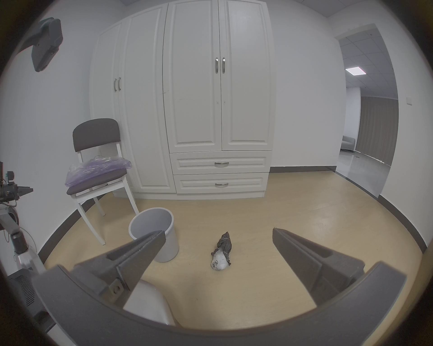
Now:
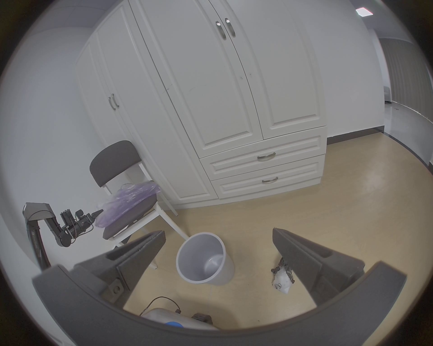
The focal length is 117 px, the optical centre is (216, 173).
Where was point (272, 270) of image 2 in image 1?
[212, 253]
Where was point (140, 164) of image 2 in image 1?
[117, 144]
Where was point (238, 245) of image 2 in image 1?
[185, 232]
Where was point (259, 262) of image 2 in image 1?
[201, 246]
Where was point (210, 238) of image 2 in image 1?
[162, 214]
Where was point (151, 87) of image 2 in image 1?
[152, 86]
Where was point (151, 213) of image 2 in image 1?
[116, 184]
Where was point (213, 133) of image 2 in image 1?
[185, 136]
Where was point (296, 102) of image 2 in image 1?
[251, 129]
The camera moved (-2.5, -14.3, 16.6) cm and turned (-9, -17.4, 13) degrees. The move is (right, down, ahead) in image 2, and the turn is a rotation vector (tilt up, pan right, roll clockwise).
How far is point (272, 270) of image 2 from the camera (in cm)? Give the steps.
Same point in image 1: (212, 253)
Lens distortion: too large to triangulate
Estimated depth ≈ 42.9 cm
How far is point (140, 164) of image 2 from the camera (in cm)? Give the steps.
Same point in image 1: (117, 144)
Lens distortion: too large to triangulate
Estimated depth ≈ 76.4 cm
